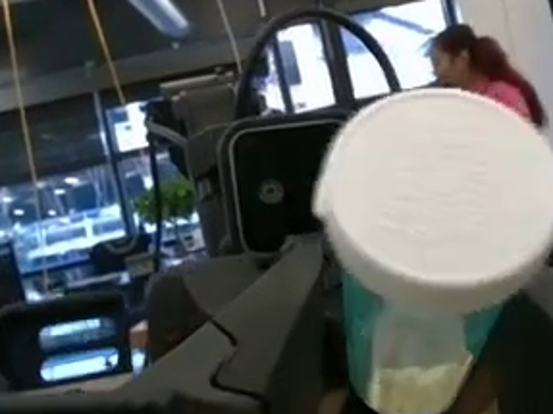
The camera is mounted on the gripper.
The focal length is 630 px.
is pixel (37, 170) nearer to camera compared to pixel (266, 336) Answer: No.
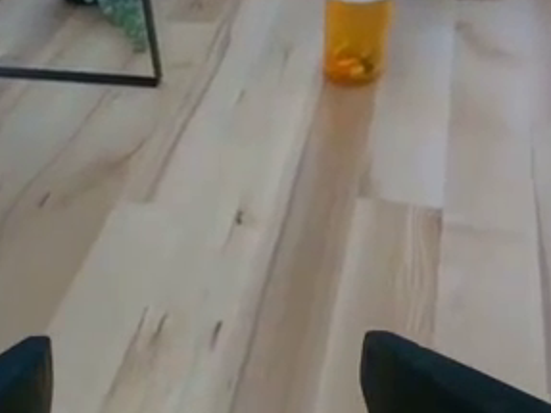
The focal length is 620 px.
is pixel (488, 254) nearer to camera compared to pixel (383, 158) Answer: Yes.
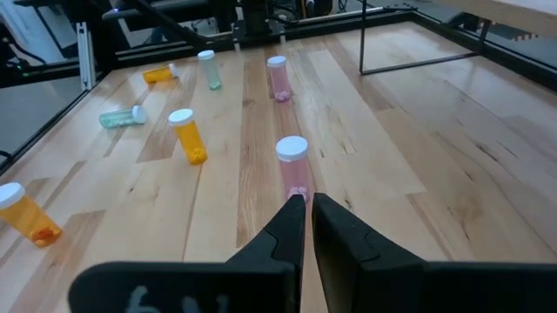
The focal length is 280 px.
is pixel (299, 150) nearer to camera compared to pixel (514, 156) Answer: Yes.
